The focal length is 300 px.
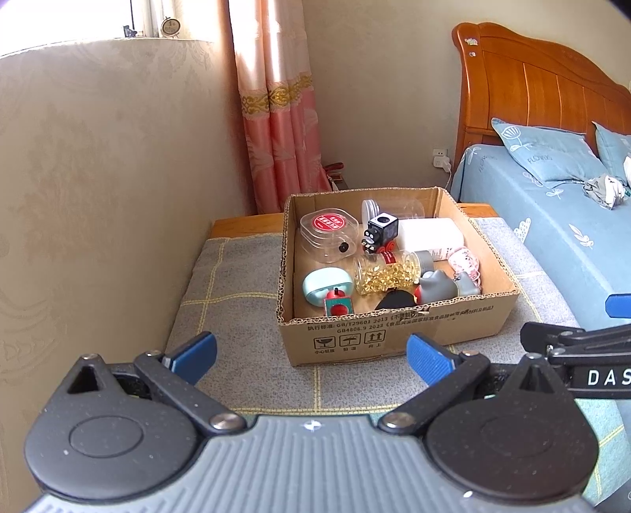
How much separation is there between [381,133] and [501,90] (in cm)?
66.5

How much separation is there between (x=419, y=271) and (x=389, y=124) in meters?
1.220

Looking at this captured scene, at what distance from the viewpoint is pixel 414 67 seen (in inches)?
43.15

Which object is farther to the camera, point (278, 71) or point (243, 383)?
point (278, 71)

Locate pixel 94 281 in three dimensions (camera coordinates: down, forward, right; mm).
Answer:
(15, 220, -203)

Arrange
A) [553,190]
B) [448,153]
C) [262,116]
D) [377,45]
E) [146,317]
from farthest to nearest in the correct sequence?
[448,153] > [377,45] > [553,190] > [262,116] > [146,317]

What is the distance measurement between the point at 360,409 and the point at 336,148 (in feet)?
4.379

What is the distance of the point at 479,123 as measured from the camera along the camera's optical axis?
1089 mm

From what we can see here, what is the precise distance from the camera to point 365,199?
0.449 metres

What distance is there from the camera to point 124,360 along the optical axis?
0.822 feet

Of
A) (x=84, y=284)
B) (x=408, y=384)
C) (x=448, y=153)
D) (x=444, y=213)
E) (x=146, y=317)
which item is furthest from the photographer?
(x=448, y=153)

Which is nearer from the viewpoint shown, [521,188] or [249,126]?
[249,126]

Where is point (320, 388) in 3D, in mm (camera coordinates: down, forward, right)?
(127, 285, 9)

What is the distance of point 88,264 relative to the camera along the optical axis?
0.697 ft

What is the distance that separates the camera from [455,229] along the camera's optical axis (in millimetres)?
377

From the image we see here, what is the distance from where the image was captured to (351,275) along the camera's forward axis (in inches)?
15.11

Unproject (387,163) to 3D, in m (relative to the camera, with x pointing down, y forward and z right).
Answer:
(-0.529, 1.435, 0.396)

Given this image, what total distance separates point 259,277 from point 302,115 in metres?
0.725

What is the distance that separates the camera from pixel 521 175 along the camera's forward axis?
89.3cm

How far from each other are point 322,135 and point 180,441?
145.6 cm

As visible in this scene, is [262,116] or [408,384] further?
[262,116]

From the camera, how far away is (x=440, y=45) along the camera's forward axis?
1002mm

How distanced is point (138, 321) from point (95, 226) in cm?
11.9
